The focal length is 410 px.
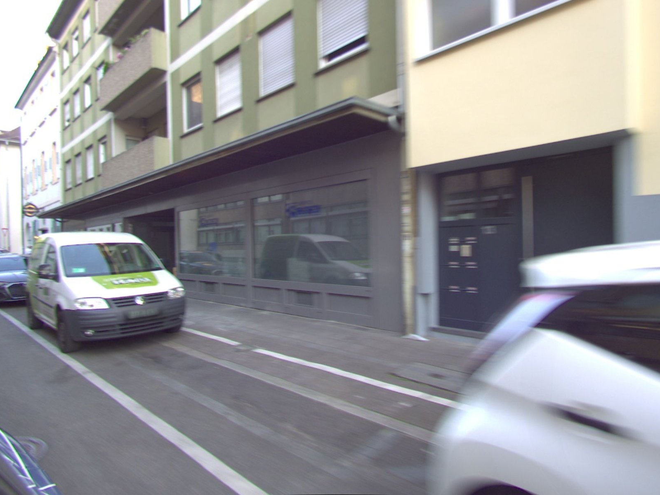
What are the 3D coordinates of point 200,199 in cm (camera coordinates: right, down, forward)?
(-329, -120, 1057)

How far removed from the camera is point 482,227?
5.40 meters

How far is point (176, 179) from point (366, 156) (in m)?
5.71

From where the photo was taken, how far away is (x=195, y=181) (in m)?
10.5

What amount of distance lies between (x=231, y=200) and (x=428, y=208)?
5.35 m

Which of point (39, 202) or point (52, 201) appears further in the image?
point (39, 202)

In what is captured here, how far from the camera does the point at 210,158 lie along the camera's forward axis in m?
8.03

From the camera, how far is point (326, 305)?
7351 millimetres

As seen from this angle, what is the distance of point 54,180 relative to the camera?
2331cm

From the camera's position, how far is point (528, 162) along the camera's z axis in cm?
490

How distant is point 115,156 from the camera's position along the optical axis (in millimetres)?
15704

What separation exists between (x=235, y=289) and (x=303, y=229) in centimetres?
270

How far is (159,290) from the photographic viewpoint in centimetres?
639

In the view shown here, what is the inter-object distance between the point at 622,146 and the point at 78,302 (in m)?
7.02

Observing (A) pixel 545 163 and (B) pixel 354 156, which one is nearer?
(A) pixel 545 163

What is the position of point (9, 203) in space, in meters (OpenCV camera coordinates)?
(-30.05, -3.99, 39.43)

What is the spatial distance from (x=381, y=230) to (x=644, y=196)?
336cm

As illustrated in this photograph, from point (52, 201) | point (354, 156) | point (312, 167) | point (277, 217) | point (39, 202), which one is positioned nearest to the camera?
point (354, 156)

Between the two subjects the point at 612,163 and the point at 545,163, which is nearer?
the point at 612,163

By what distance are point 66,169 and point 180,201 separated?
45.2 feet

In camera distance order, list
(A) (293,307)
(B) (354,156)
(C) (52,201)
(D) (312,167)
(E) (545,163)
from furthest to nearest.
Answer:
(C) (52,201), (A) (293,307), (D) (312,167), (B) (354,156), (E) (545,163)

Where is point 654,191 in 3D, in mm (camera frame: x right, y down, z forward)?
(3116, -523, 3879)

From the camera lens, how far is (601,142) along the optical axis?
4290mm
